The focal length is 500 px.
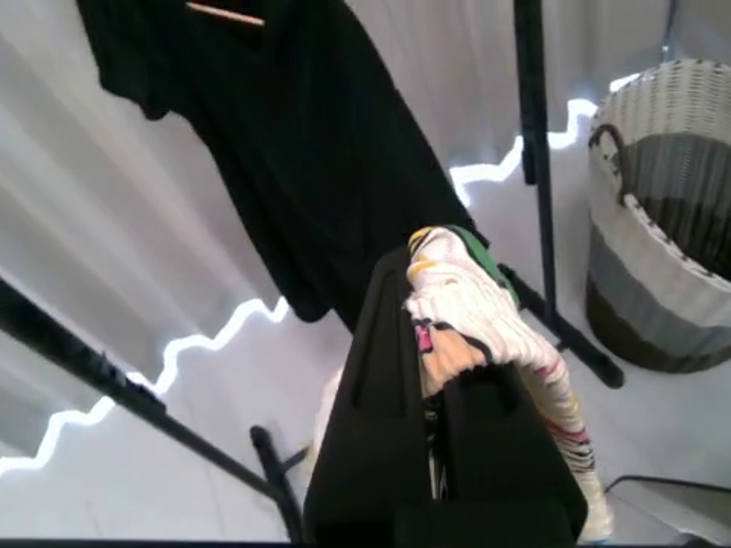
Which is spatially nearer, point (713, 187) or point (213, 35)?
point (213, 35)

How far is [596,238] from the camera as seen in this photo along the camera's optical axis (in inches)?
35.29

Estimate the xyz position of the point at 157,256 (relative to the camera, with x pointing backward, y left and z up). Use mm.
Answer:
(-1360, 571, 48)

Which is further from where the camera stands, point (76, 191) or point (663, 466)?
point (76, 191)

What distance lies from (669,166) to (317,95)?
88.4cm

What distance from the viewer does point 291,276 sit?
0.755 m

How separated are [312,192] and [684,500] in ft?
2.066

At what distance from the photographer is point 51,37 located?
962 millimetres

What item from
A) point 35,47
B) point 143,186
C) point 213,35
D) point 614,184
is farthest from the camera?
point 143,186

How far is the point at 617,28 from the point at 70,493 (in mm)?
1918

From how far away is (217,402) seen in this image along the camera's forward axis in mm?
1257

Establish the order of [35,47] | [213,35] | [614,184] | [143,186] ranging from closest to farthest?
[213,35]
[614,184]
[35,47]
[143,186]

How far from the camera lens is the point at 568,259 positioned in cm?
124.2

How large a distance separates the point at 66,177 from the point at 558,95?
1343 millimetres

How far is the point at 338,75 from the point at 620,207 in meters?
0.510

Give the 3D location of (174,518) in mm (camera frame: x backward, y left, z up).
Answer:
(-1090, 424, -543)

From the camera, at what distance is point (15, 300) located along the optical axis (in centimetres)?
55.2

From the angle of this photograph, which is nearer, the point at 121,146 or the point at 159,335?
the point at 121,146

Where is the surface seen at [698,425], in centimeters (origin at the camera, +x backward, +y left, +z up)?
(-92.6, -63.4, -28.9)

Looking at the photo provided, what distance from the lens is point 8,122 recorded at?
1.014 meters

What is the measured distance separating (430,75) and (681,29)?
0.831 meters

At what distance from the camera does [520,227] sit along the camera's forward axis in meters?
1.342

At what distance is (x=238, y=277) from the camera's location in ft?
4.717
